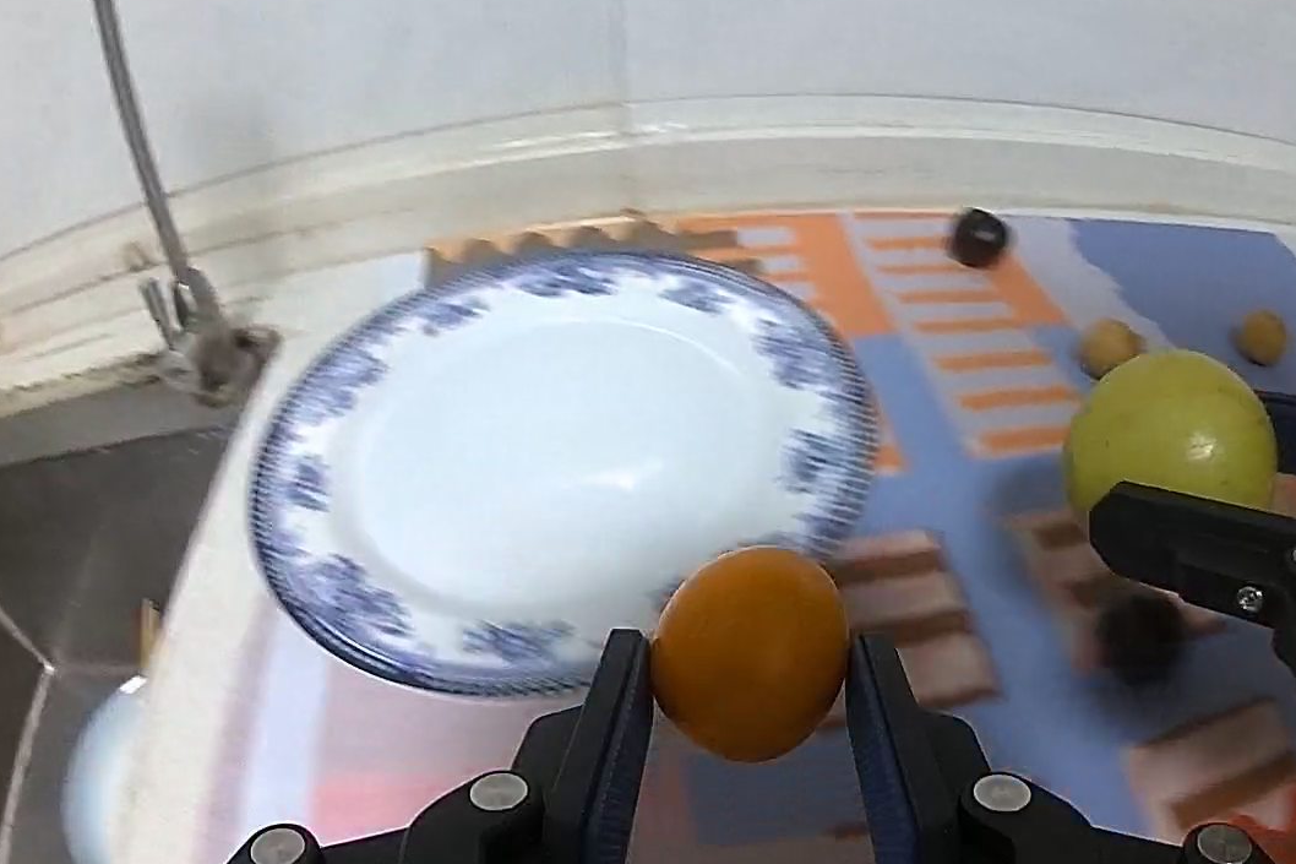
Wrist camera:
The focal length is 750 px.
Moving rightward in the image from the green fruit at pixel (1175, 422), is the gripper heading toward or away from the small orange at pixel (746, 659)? away from
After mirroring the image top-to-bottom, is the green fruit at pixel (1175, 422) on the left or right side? right
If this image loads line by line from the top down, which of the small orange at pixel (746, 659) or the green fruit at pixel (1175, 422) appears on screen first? the green fruit
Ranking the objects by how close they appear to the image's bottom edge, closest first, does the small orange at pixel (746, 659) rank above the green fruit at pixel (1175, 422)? yes
